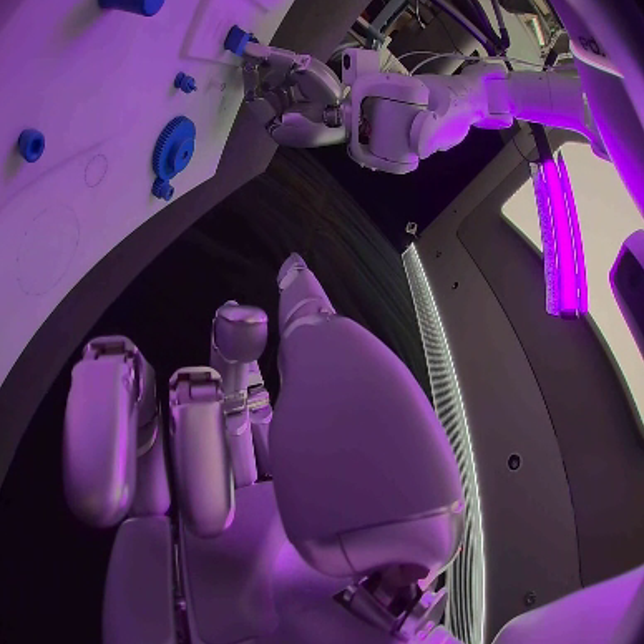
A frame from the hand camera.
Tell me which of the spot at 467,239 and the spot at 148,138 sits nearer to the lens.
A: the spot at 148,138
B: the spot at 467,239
A
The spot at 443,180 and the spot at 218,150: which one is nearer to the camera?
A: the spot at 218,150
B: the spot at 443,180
A
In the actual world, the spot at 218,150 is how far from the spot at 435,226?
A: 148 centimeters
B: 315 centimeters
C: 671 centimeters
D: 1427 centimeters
B
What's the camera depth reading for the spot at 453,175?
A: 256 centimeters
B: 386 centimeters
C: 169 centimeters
A
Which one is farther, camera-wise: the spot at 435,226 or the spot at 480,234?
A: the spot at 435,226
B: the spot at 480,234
A
